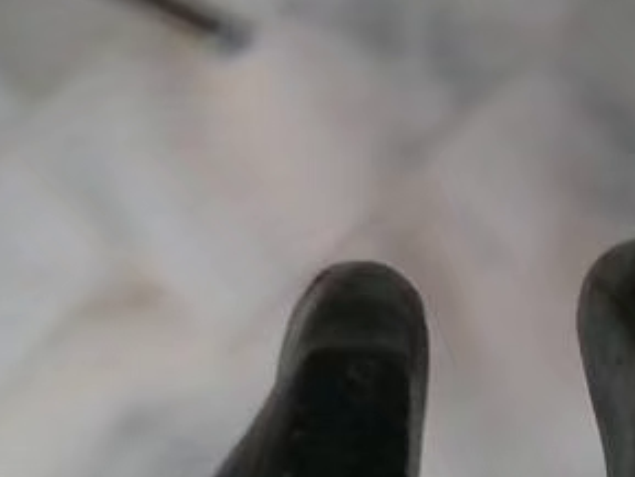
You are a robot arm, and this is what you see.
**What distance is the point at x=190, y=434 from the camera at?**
70 cm.

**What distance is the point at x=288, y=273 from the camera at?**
73 cm.

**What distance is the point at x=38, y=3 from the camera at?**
85 cm.

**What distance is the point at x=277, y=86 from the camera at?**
78 cm.

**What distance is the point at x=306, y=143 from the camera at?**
76 cm.

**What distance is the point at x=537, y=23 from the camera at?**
77 cm.

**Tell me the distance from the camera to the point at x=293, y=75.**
78 cm.

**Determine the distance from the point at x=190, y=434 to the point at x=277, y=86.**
30 cm.

